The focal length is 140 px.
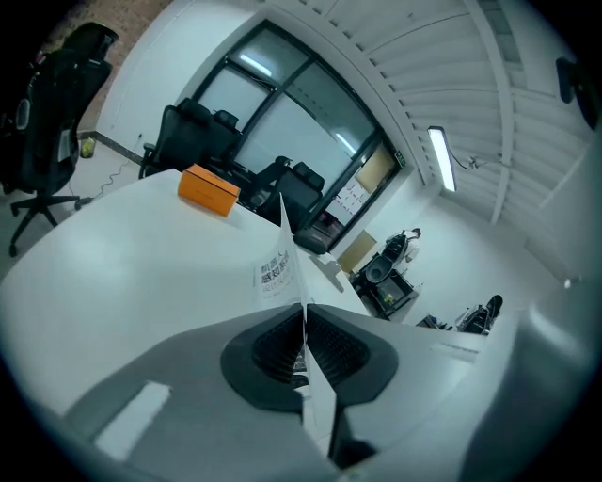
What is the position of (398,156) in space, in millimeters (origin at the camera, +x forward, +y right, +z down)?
(2023, 1683, -1429)

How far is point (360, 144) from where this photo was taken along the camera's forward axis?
2.096 meters

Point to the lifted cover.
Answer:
[275,273]

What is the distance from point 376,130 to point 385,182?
1.035m

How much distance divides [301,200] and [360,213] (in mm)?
1867

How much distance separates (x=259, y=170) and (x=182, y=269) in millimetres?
2118

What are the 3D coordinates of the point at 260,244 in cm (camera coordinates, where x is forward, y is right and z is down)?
(37.6, -11.7, 1.8)

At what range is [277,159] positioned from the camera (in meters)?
1.767

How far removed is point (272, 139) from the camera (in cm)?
176.3

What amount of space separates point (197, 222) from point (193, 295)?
6.98 inches

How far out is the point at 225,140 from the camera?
1.384 metres

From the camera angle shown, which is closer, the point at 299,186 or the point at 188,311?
the point at 188,311

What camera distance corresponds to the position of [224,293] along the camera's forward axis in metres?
0.199

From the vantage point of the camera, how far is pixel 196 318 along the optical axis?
14.1cm

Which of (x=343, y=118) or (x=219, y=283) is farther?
(x=343, y=118)

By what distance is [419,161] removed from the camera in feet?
6.694

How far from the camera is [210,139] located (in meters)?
1.262

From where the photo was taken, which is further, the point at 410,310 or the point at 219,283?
the point at 410,310
